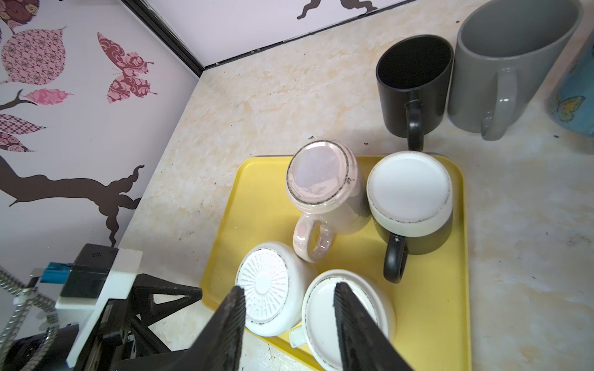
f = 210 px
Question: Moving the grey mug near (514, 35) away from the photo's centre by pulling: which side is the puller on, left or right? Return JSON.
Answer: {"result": "right"}

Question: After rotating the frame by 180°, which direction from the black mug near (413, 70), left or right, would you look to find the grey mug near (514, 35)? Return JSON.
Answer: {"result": "left"}

